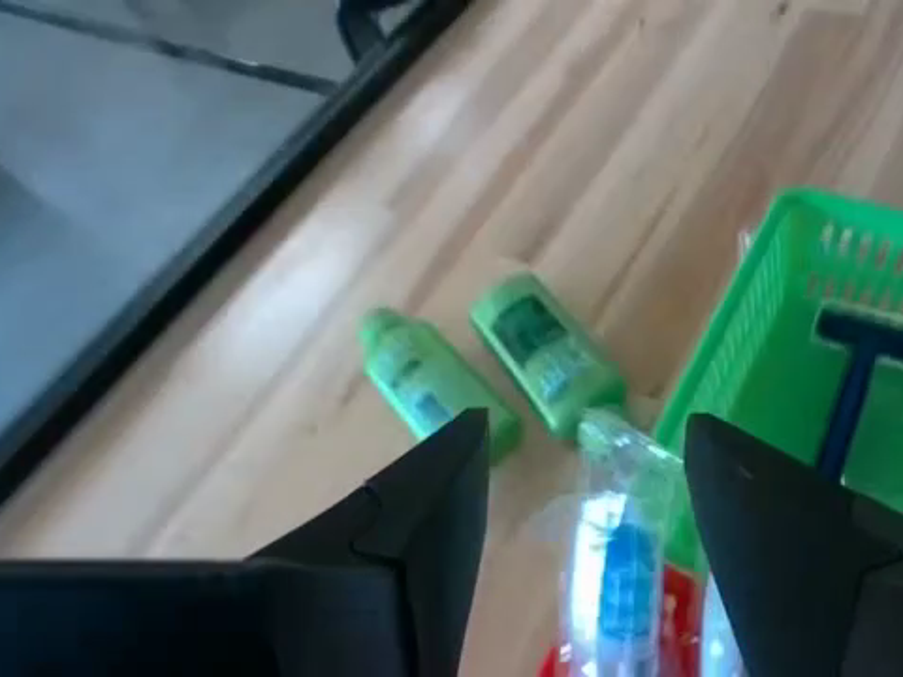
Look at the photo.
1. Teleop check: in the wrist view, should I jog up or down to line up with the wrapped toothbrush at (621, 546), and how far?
Down 0.039 meters
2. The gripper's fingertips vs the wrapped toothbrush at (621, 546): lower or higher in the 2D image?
Higher
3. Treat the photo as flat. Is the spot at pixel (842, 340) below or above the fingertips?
Above
